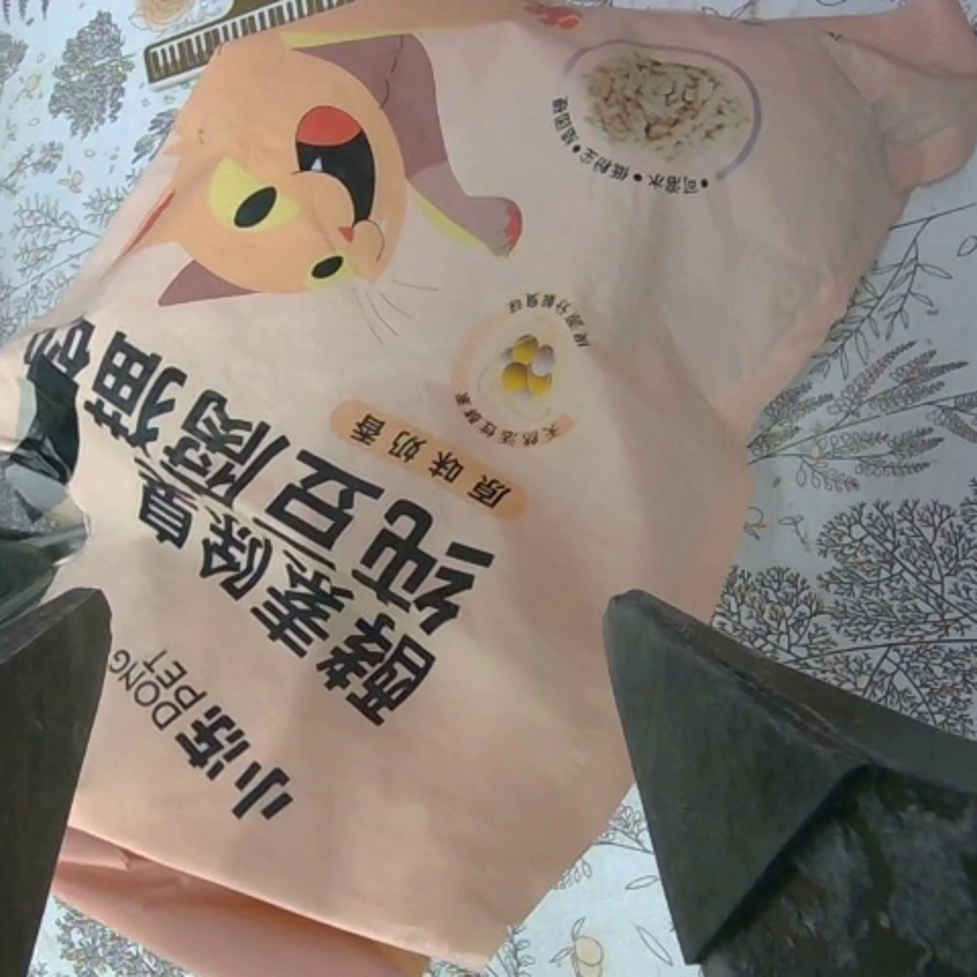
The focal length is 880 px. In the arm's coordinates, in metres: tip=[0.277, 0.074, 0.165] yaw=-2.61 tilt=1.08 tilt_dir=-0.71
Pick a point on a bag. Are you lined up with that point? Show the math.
Bag: pixel (463, 285)
Where the gripper would land if lowered straight down: (478, 604)
Error right in the picture ≈ -0.007 m
Error up in the picture ≈ 0.077 m
Picture right, in the arm's axes = (cos(yaw), sin(yaw)) = (cos(-2.61), sin(-2.61)) = (-0.862, -0.507)
Picture up, in the arm's axes = (-sin(yaw), cos(yaw)) = (0.507, -0.862)
Move = error right × picture right + error up × picture up = -0.007 × (-0.862, -0.507) + 0.077 × (0.507, -0.862) = (0.045, -0.063) m
Target = tip + move = (0.277, 0.074) + (0.045, -0.063) = (0.322, 0.011) m
Distance to move = √(0.045² + (-0.063)²) = 0.077 m
Lined up (within 0.02 m)? 0.077 ≥ 0.02, so no
